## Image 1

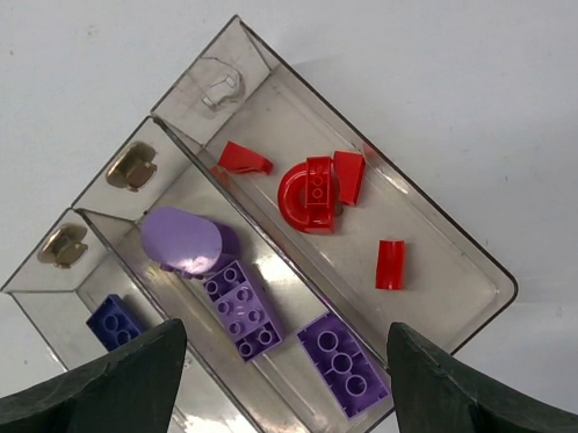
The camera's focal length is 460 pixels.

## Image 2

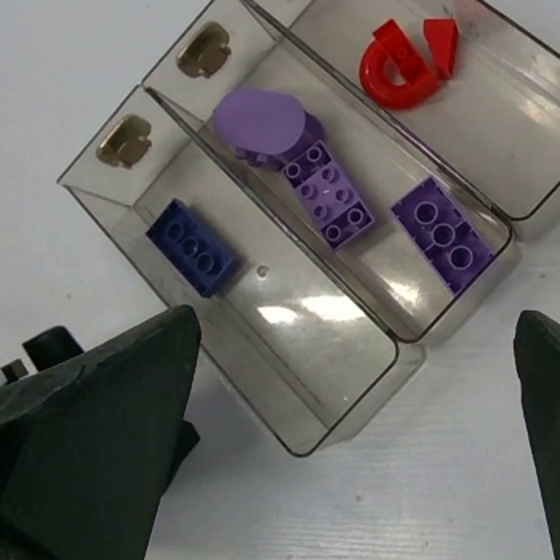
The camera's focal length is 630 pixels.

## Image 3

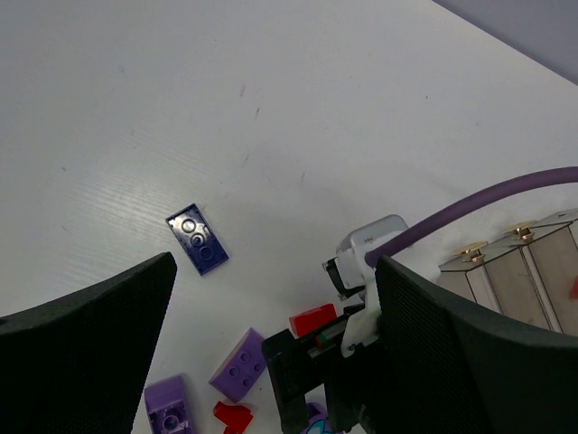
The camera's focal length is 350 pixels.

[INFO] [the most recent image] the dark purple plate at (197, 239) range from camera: 341 millimeters
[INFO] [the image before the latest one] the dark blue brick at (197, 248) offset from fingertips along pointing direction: 172 millimeters
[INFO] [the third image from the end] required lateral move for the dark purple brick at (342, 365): right
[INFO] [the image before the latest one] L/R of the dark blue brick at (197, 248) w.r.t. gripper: left
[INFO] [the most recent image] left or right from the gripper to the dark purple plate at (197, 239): left
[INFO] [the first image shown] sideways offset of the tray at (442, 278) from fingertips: right: 96 millimeters
